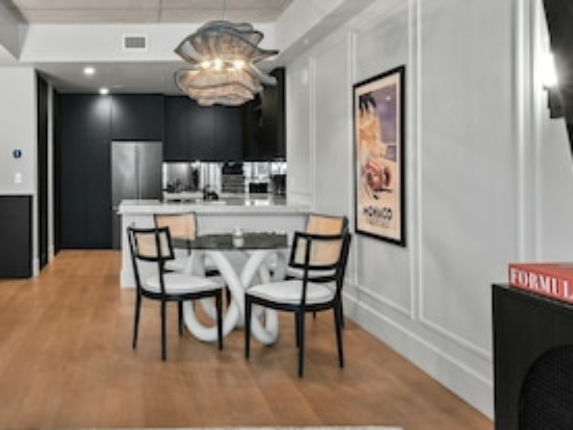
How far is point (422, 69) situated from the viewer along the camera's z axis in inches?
175

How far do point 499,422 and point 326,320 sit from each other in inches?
121

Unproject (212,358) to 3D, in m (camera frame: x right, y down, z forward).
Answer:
(-0.52, 0.96, 4.57)

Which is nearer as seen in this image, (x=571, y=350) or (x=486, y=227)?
(x=571, y=350)

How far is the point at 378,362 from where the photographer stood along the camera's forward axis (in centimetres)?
474

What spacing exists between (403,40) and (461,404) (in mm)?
2313

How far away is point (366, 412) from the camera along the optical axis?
379cm

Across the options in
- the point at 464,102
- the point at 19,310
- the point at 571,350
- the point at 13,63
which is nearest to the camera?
the point at 571,350

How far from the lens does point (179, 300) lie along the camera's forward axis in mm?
4538

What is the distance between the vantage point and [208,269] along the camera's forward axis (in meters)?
6.09

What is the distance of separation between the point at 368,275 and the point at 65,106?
20.0 ft

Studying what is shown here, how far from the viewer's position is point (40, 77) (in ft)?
26.2

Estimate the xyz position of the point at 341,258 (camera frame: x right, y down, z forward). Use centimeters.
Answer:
(32, 27, 446)

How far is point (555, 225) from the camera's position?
3.22 metres

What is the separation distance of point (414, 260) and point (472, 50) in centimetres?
150

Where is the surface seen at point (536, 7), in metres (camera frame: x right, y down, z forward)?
(1.10, -0.95, 3.25)

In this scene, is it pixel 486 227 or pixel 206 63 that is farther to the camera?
pixel 206 63

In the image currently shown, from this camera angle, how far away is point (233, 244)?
4859 mm

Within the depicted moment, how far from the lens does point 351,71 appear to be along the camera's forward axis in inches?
226

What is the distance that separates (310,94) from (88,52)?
8.05ft

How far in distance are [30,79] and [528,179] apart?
19.3 ft

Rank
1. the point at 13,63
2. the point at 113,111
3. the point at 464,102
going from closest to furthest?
1. the point at 464,102
2. the point at 13,63
3. the point at 113,111

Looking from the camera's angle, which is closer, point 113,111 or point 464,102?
point 464,102
